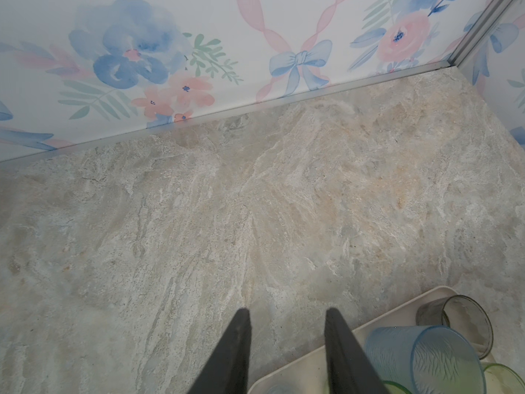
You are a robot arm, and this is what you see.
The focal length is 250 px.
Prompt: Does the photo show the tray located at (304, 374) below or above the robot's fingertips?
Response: below

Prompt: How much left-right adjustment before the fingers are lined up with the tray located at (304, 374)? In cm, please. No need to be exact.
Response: right by 2

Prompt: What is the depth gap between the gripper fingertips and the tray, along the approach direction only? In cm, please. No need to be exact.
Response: 14

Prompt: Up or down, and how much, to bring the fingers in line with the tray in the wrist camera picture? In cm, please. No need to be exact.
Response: down by 31

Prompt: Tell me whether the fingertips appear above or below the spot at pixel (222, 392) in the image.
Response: above

